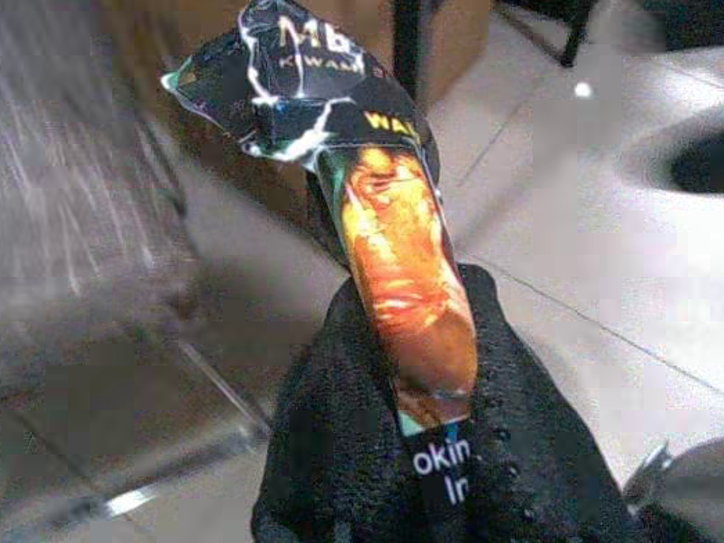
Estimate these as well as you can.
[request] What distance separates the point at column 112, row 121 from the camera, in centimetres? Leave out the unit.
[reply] 40.5
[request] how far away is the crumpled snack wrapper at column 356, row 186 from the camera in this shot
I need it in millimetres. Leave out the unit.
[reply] 68
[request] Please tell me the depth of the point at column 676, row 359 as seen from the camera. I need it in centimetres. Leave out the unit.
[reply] 75.8
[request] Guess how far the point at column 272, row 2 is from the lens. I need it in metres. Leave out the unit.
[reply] 0.084
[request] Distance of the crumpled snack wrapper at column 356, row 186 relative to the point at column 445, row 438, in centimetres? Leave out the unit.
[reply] 3.0
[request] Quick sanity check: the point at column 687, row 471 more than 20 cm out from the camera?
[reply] Yes.
